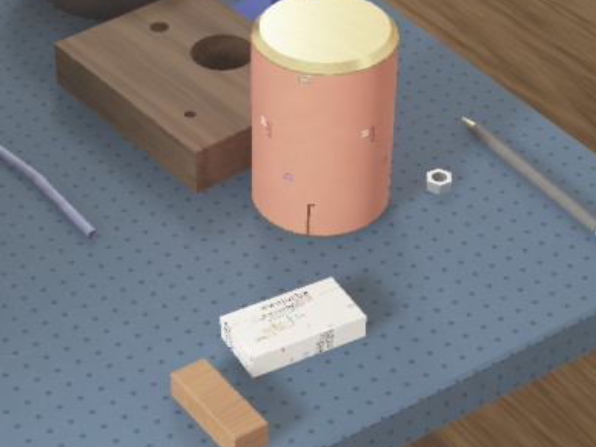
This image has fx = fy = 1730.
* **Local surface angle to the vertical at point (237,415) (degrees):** 90
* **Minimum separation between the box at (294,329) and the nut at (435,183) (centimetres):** 10
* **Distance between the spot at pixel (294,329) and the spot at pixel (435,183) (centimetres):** 15
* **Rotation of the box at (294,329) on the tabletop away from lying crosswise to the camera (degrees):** 29
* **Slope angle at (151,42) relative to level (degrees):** 0
